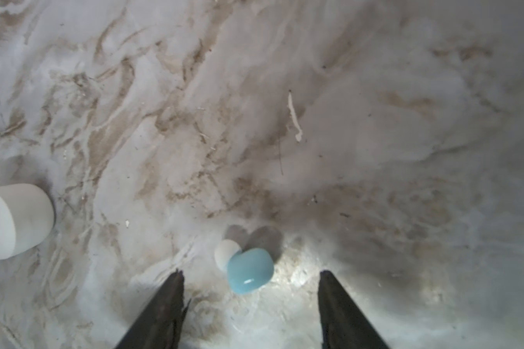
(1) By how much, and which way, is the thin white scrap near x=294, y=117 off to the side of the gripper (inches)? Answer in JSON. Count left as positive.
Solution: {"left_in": -0.7}
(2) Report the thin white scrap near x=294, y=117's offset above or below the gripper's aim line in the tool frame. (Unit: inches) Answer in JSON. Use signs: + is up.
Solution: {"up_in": 1.9}
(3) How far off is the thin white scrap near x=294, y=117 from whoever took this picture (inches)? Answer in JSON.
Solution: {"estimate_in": 4.2}
